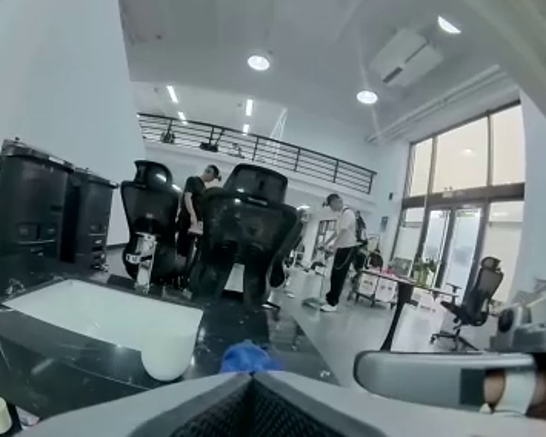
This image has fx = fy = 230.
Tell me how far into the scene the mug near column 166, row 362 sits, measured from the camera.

0.8 ft

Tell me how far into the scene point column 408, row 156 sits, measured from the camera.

20.5 ft

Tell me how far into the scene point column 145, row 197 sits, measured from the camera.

4.5 ft

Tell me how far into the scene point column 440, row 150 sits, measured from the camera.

17.3 ft

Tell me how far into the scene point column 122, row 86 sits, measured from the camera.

9.1 ft

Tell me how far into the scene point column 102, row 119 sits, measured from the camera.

7.9 ft

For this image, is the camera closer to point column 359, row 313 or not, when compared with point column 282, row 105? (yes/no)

yes

